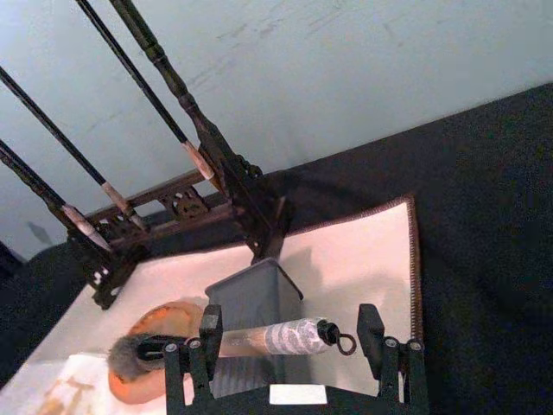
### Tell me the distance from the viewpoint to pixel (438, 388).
I'd say 17.8 centimetres.

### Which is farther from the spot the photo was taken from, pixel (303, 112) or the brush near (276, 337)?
Pixel (303, 112) is the more distant one.

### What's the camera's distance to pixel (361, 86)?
Its depth is about 37.5 centimetres.

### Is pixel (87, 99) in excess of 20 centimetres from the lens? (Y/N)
Y

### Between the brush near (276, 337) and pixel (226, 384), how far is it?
My estimate is 5.9 centimetres.

